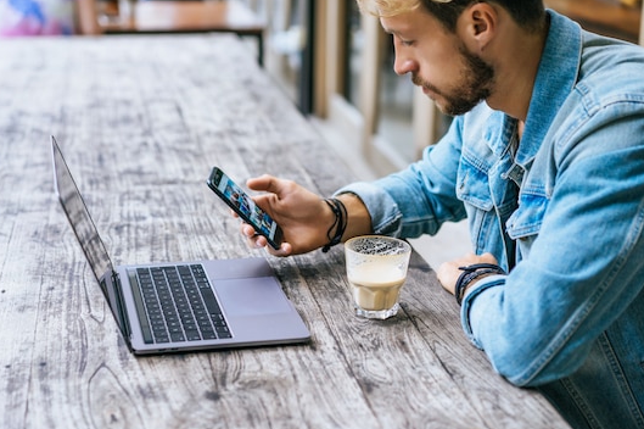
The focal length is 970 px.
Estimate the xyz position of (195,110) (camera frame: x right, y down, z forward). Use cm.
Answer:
(-34, -28, 262)

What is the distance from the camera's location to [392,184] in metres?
1.74

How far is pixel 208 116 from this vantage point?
8.39 ft

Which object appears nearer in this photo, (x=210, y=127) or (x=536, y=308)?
(x=536, y=308)

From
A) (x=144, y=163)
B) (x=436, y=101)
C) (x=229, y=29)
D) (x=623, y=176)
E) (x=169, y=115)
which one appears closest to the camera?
(x=623, y=176)

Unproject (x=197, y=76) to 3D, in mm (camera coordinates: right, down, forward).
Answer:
(-389, -433, 3038)

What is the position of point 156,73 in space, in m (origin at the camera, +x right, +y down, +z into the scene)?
(-0.52, -0.45, 3.07)

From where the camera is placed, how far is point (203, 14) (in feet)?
15.6

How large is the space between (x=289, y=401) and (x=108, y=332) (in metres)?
0.32

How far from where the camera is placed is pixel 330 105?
5.66 metres

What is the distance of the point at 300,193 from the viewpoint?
1637 millimetres

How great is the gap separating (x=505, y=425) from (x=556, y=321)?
0.16 m

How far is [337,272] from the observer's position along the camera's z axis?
5.15 ft

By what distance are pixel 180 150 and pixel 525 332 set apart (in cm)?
126

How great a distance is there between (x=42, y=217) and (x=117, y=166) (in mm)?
351

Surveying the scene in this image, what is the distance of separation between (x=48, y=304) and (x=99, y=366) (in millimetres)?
244

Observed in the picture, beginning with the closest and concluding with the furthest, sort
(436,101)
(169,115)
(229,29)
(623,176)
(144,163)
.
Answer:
1. (623,176)
2. (436,101)
3. (144,163)
4. (169,115)
5. (229,29)

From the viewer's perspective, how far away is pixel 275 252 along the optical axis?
1587 millimetres

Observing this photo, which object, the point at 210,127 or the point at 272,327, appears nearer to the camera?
the point at 272,327

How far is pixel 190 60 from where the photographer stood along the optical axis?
328 cm

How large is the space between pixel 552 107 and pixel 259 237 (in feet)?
1.65

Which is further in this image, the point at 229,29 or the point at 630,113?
the point at 229,29

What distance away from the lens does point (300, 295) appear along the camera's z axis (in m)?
1.47
